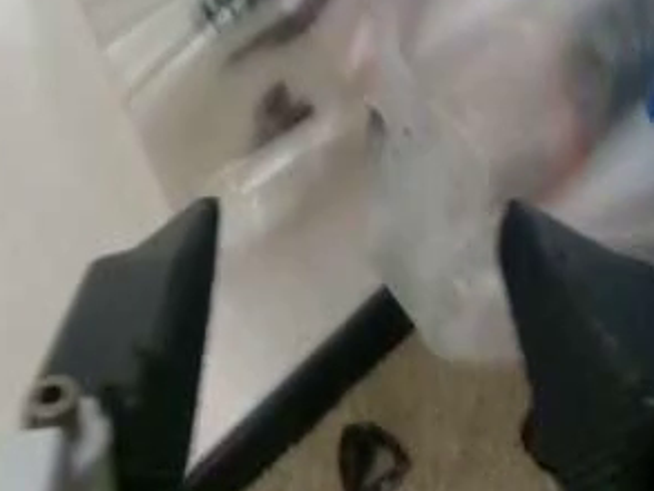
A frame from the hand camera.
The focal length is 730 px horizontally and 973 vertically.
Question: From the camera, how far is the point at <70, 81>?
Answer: Seen from the camera, the point at <70, 81> lies at a depth of 42.4 centimeters.

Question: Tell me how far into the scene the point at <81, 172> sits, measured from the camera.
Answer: By my estimate, the point at <81, 172> is 44.9 centimeters from the camera.

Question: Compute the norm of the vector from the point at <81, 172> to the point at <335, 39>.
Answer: As the crow flies, the point at <81, 172> to the point at <335, 39> is 17.0 centimeters.

